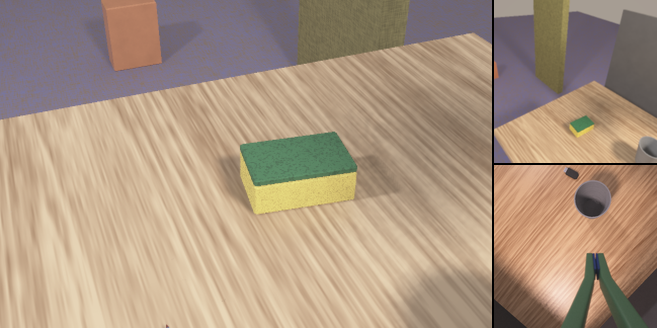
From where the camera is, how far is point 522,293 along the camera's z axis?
0.42 meters

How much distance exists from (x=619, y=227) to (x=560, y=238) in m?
0.19

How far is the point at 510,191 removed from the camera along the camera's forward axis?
0.41 m

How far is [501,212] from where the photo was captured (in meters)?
0.42

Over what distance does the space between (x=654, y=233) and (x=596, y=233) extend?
181mm

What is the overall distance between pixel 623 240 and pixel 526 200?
13.32 inches

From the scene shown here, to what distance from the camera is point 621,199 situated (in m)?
0.36

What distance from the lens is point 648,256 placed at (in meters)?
0.36

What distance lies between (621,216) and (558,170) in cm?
24.8

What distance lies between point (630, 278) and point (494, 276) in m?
0.46

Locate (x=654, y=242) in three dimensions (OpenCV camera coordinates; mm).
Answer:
(248, -12, 359)

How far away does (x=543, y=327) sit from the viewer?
422 millimetres

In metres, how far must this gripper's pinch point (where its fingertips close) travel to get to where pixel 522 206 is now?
0.38

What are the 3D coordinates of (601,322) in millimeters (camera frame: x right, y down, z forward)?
(88, 253, 395)

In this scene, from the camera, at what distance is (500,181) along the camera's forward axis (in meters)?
0.41

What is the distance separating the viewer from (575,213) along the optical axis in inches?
15.20

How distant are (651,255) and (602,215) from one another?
199 mm

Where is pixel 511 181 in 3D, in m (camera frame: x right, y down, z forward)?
(-0.205, -0.209, 0.407)

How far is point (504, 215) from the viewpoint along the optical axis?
1.366 feet
